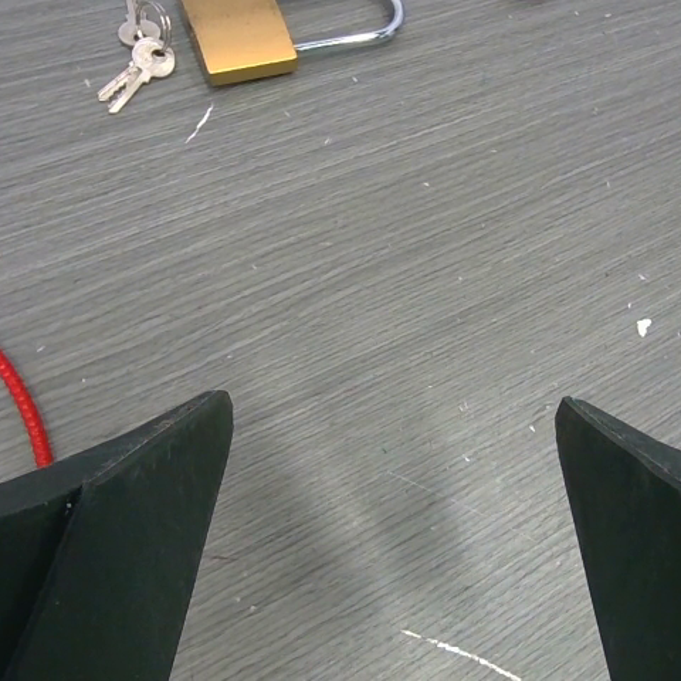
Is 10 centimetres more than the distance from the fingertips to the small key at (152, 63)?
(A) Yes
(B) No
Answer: B
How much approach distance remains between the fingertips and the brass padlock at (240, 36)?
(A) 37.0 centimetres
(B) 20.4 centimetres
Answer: B
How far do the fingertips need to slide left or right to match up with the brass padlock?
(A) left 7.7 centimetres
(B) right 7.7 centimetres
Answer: A
